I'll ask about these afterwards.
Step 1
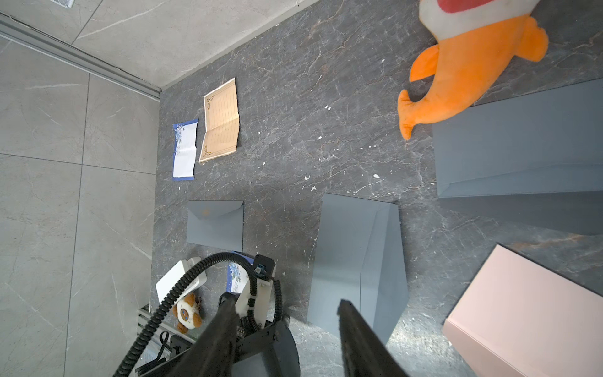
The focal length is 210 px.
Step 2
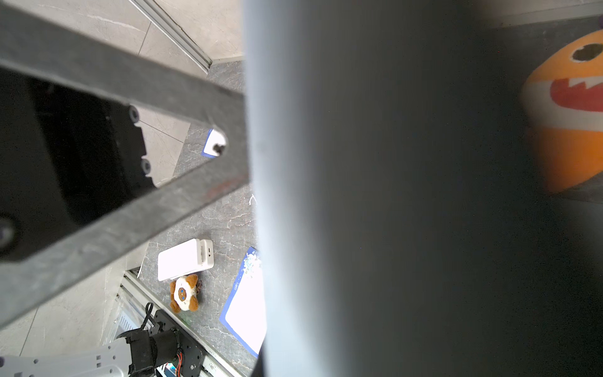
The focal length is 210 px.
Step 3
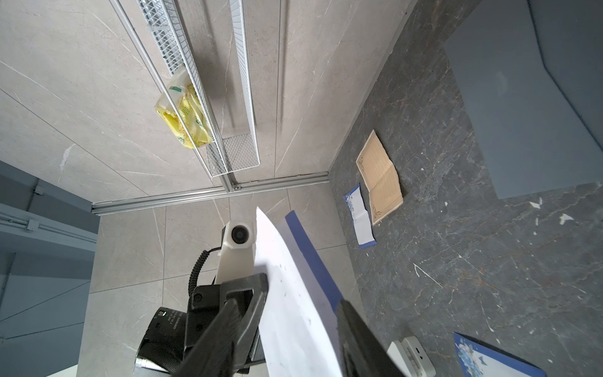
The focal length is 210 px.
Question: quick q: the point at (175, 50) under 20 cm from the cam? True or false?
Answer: false

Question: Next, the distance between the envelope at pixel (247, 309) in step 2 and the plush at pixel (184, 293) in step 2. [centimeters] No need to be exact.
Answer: 17 cm

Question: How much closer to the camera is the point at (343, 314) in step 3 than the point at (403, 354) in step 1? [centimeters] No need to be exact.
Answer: 22 cm

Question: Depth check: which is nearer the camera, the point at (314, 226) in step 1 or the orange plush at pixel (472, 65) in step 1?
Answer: the orange plush at pixel (472, 65) in step 1

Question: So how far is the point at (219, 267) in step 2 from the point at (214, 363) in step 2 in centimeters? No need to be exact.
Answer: 18 cm

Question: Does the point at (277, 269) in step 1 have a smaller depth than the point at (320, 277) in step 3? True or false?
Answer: false

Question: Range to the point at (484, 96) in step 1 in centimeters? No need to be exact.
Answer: 27 cm

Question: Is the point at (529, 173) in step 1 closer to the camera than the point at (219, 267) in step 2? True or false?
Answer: true

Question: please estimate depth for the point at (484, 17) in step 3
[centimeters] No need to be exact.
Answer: 26 cm

